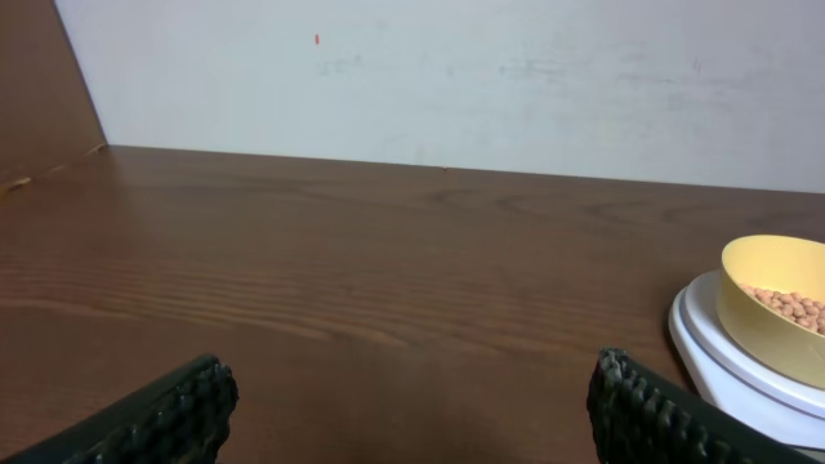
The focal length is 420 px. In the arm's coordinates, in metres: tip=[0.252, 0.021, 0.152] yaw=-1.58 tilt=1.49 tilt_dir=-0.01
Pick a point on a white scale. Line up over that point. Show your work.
White scale: at (775, 404)
Spot straight below the gripper: below the image
Offset right in the image ≈ 0.230 m
Offset up in the image ≈ 0.102 m
Image right, in the arm's axes = (cos(yaw), sin(yaw)) = (cos(-1.58), sin(-1.58)) = (-0.009, -1.000)
Image up, in the arm's axes = (-sin(yaw), cos(yaw)) = (1.000, -0.009)
Move = offset right × image right + offset up × image up = 0.230 × (-0.009, -1.000) + 0.102 × (1.000, -0.009) = (0.100, -0.231) m
Goal = tip + move = (0.252, 0.021) + (0.100, -0.231) = (0.352, -0.210) m
Distance to move = √(0.100² + (-0.231)²) = 0.252 m
Lined up before moving (within 0.02 m)? 0.252 ≥ 0.02, so no
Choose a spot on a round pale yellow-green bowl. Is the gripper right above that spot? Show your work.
Round pale yellow-green bowl: at (775, 263)
Spot straight below the gripper: below the image
Offset right in the image ≈ 0.274 m
Offset up in the image ≈ 0.192 m
Image right, in the arm's axes = (cos(yaw), sin(yaw)) = (cos(-1.58), sin(-1.58)) = (-0.009, -1.000)
Image up, in the arm's axes = (-sin(yaw), cos(yaw)) = (1.000, -0.009)
Move = offset right × image right + offset up × image up = 0.274 × (-0.009, -1.000) + 0.192 × (1.000, -0.009) = (0.190, -0.276) m
Goal = tip + move = (0.252, 0.021) + (0.190, -0.276) = (0.442, -0.255) m
Distance to move = √(0.190² + (-0.276)²) = 0.335 m
Lined up (within 0.02 m)? 0.335 ≥ 0.02, so no
